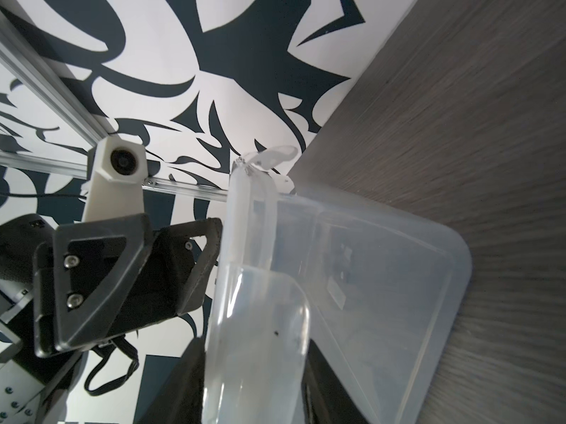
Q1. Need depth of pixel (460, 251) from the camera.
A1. Roughly 11.9 cm from the viewpoint.

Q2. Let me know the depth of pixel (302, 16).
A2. Somewhere near 23.7 cm.

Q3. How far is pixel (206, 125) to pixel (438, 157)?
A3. Around 38.6 cm.

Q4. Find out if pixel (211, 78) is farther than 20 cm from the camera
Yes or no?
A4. Yes.

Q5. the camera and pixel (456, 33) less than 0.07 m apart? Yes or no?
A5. No.

